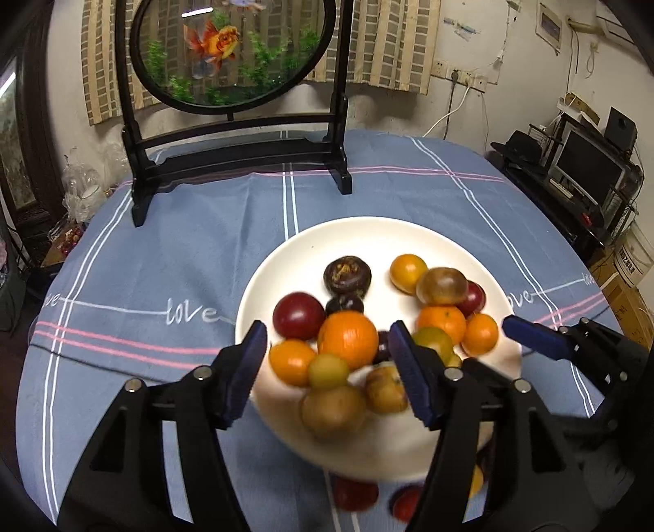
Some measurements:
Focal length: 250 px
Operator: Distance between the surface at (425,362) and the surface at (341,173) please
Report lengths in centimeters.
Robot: 34.5 cm.
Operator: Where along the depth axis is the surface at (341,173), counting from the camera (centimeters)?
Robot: 38.1 cm.
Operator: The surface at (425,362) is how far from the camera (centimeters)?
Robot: 8.4 cm.
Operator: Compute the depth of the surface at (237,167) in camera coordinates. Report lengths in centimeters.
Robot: 37.5 cm.
